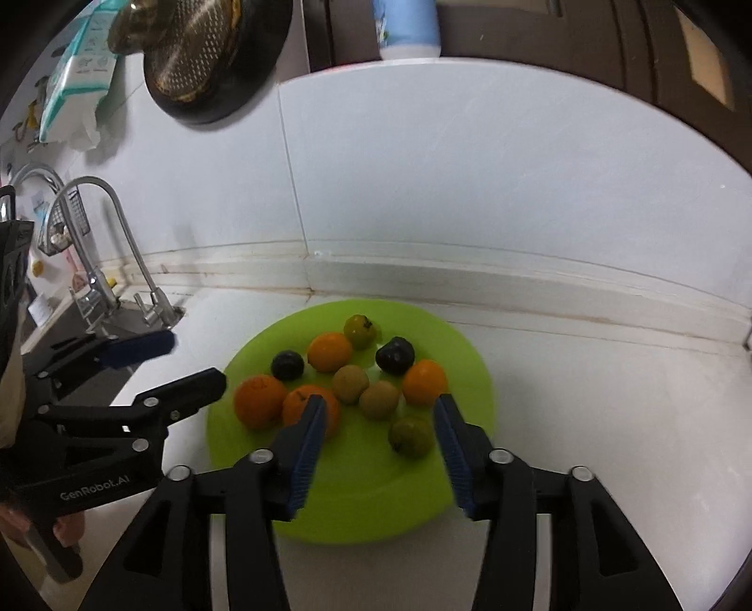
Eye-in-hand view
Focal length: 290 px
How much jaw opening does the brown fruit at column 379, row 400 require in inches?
1.0 inches.
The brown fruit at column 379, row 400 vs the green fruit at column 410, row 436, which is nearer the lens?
The green fruit.
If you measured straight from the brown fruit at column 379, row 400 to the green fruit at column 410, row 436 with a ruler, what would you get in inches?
1.4 inches.
